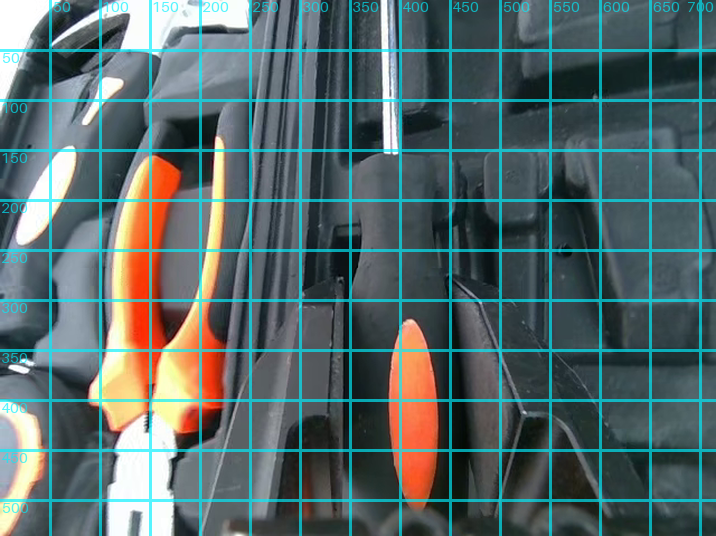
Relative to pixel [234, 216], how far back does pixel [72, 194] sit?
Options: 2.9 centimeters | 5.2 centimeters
2.9 centimeters
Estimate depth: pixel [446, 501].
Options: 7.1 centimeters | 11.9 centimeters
7.1 centimeters
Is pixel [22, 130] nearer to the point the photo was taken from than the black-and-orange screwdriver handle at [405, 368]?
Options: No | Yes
No
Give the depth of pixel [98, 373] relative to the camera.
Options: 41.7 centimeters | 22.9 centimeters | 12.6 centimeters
12.6 centimeters
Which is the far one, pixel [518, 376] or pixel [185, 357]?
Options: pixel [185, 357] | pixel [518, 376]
pixel [185, 357]
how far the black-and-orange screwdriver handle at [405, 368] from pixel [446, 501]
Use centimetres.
2.2 centimeters
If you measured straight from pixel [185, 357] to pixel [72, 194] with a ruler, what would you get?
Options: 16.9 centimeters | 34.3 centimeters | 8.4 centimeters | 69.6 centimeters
8.4 centimeters
